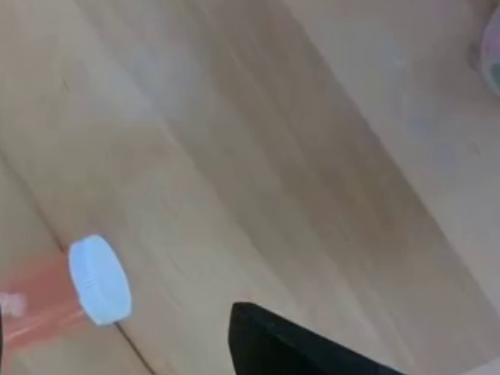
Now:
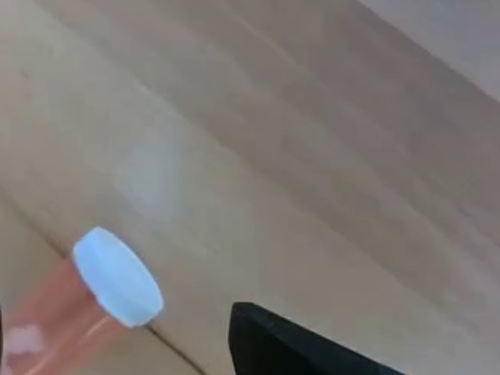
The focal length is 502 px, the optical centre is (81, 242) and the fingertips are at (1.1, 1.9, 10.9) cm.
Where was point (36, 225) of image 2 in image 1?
[38, 208]
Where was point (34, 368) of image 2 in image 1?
[16, 332]
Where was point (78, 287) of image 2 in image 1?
[65, 281]
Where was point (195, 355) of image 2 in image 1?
[145, 351]
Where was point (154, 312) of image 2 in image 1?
[121, 315]
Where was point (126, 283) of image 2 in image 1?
[104, 286]
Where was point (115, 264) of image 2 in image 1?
[99, 267]
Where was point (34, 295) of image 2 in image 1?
[26, 271]
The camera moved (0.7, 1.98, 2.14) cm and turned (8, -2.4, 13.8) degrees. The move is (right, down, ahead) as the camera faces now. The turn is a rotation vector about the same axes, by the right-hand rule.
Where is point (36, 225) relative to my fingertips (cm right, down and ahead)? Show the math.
Match in image 1: (38, 208)
Lens distortion: small
Corrected for the turn = (38, 208) rotated by (-8, 2.4, -13.8) degrees = (60, 286)
Shift in y = 286 - 225 = 61 px
Pixels from centre = 286 - 242 = 44 px
Depth = (focal length * move down - pixels from centre * move ahead) / shift = (502 * 1.98 - 44 * 2.14) / 61 = (993.96 - 94.16) / 61 = 899.8 / 61 = 14.8 cm
Right of the camera = (x - centre x) * depth / focal length = (36 - 81) * 14.8 / 502 = -1.3 cm
Down from the camera = (y - centre y) * depth / focal length = (225 - 242) * 14.8 / 502 = -0.5 cm
Offset = (right, down, depth) - fingertips = (-1.3, -0.5, 14.8) - (1.1, 1.9, 10.9) = (-2.4, -2.4, 3.9) cm
Between the fingers? no
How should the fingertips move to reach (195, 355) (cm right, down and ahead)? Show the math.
Match in image 1: (145, 351)
Lens distortion: small
Corrected for the turn = (145, 351) rotated by (-8, 2.4, -13.8) degrees = (203, 405)
Shift in y = 405 - 355 = 50 px
Pixels from centre = 405 - 242 = 163 px
Depth = (focal length * move down - pixels from centre * move ahead) / shift = (502 * 1.98 - 163 * 2.14) / 50 = (993.96 - 348.82) / 50 = 645.14 / 50 = 12.9 cm
Right of the camera = (x - centre x) * depth / focal length = (195 - 81) * 12.9 / 502 = 2.9 cm
Down from the camera = (y - centre y) * depth / focal length = (355 - 242) * 12.9 / 502 = 2.9 cm
Offset = (right, down, depth) - fingertips = (2.9, 2.9, 12.9) - (1.1, 1.9, 10.9) = (1.8, 1.0, 2.0) cm
Between the fingers? maybe
